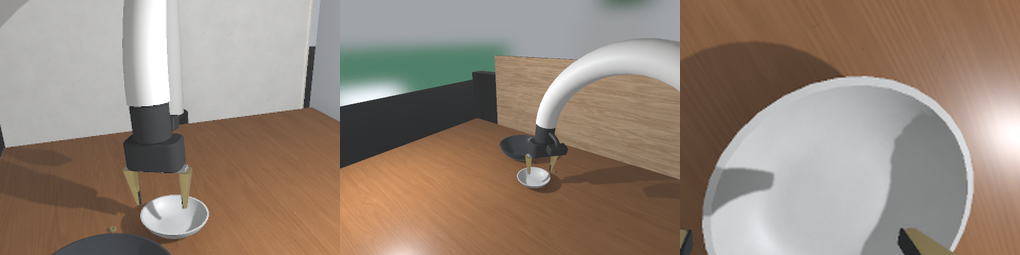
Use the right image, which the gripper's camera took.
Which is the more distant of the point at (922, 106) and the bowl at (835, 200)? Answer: Given the point at (922, 106) and the bowl at (835, 200), the farther one from the lens is the bowl at (835, 200).
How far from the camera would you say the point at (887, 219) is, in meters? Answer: From the lens, the point at (887, 219) is about 0.163 meters away.
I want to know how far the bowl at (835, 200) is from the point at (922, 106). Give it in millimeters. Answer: The straight-line distance between the bowl at (835, 200) and the point at (922, 106) is 55 millimeters.
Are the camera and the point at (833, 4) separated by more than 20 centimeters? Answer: no
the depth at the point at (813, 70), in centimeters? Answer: The point at (813, 70) sits 14.0 centimeters from the camera.
